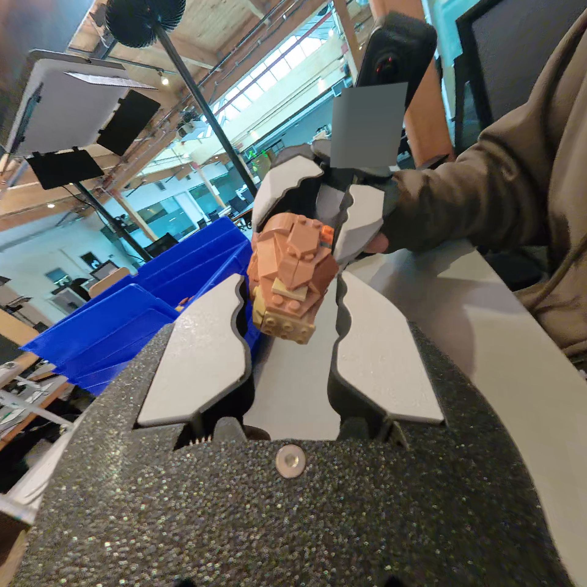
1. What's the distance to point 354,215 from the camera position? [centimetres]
15.4
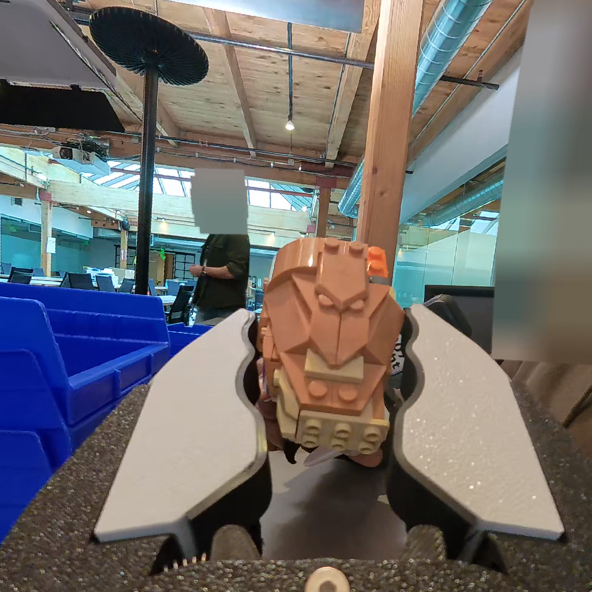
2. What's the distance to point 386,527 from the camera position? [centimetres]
30.3
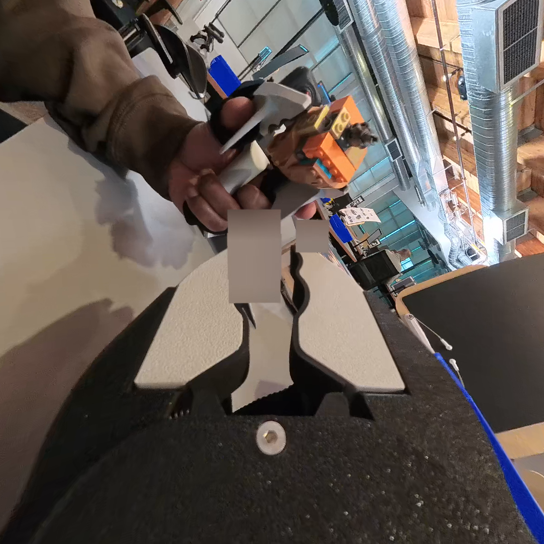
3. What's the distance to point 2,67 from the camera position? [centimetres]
21.6
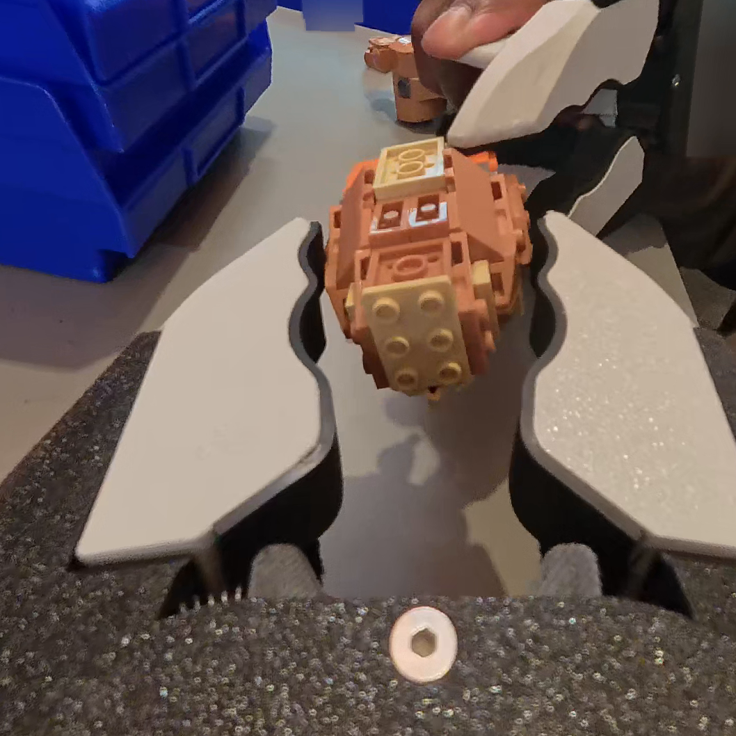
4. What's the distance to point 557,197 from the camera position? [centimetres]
17.1
